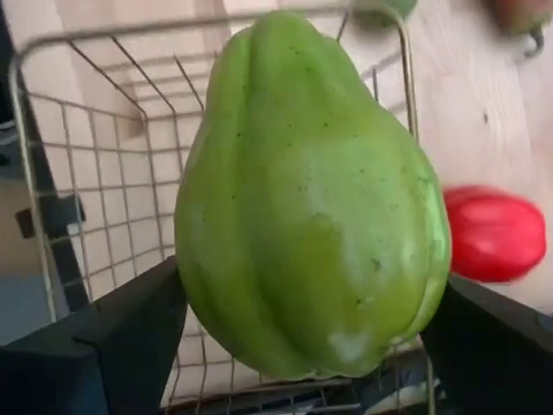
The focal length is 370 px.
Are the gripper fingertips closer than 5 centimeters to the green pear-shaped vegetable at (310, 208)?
yep
